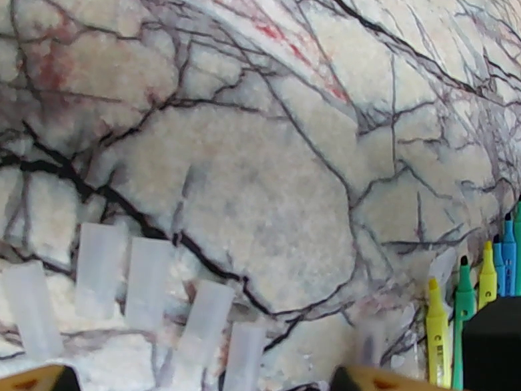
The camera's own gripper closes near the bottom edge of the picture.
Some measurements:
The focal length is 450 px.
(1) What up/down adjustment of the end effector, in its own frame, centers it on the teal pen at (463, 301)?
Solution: 12.4cm down
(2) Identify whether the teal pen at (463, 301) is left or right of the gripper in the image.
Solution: Right
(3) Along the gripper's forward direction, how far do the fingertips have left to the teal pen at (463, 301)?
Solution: 12.6cm
